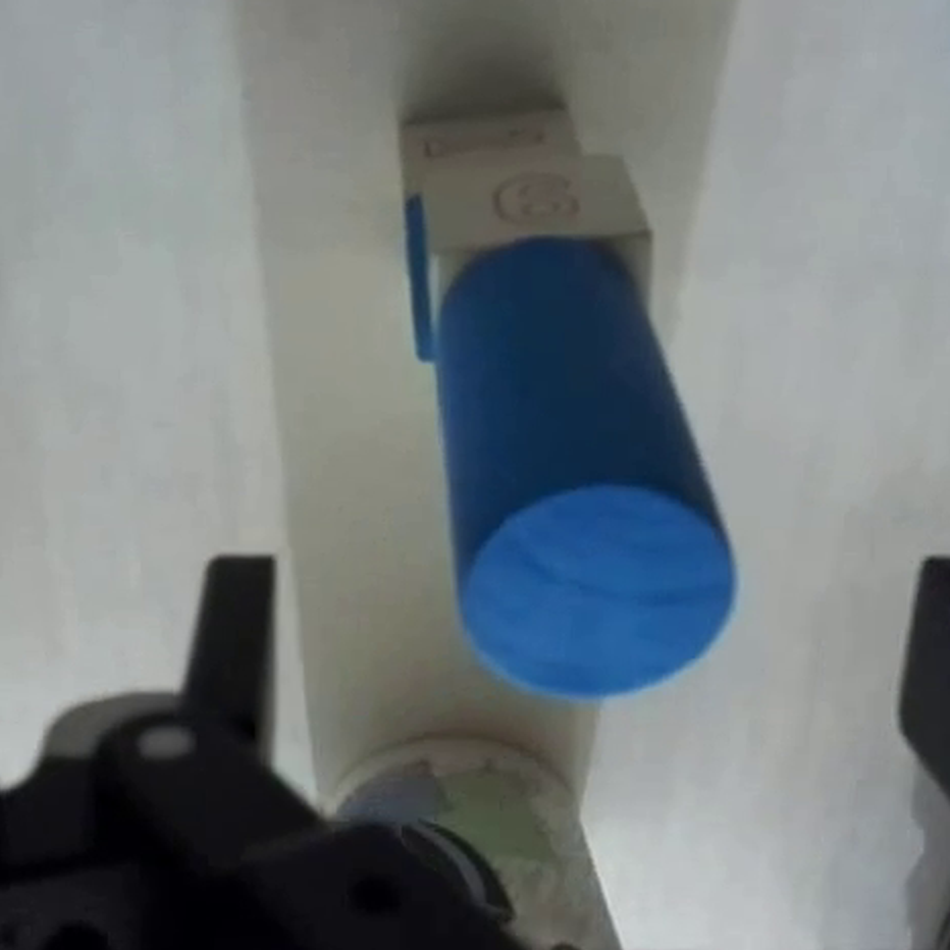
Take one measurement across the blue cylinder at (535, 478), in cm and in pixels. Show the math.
Real size ~ 2.7 cm
Edges: (451, 507), (687, 428)
Size in pixels = sqrt((687 - 451)**2 + (507 - 428)**2) = 249 px
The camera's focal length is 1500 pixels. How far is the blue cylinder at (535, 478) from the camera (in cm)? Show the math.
Distance from the camera = focal length * real size / size in pixels = 1500 * 2.7 / 249 = 16.3 cm
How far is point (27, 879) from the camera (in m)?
0.11
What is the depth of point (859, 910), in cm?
36.0
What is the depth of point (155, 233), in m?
0.26
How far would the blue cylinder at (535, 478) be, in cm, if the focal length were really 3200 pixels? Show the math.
Distance from the camera = focal length * real size / size in pixels = 3200 * 2.7 / 249 = 34.7 cm
